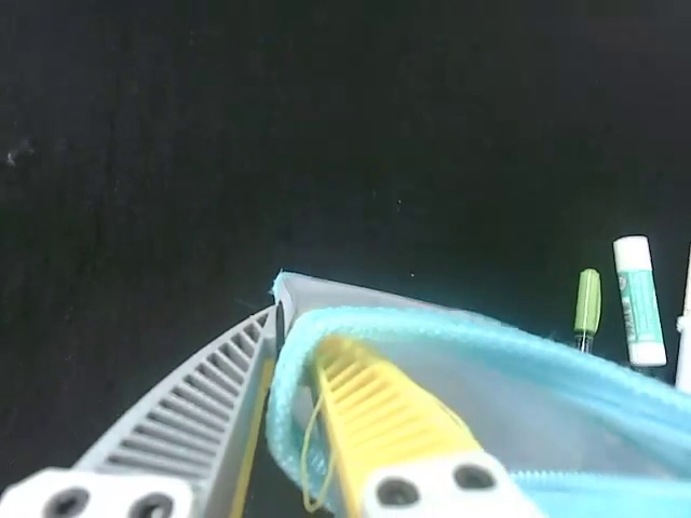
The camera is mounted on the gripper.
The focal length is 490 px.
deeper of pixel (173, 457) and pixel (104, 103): pixel (104, 103)
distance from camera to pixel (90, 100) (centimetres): 28
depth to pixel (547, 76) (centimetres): 31
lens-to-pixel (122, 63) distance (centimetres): 28
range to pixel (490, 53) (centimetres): 31
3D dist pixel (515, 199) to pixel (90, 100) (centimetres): 25
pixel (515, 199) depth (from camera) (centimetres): 29
